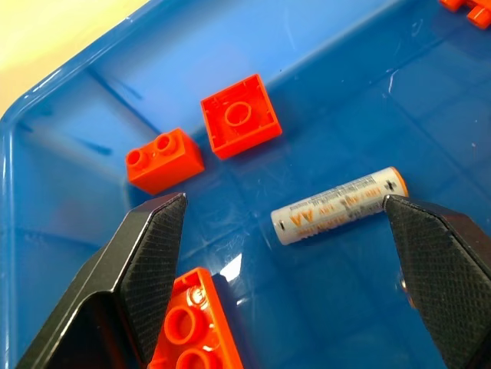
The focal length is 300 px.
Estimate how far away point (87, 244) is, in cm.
12.7
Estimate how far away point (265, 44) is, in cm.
14.9
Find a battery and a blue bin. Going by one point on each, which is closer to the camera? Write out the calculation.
Battery: at (355, 200), depth ≈ 11.3 cm
Blue bin: at (379, 84), depth ≈ 14.2 cm
Comparison: 11.3 < 14.2
Closer to the camera: battery
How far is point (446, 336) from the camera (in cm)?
6.9
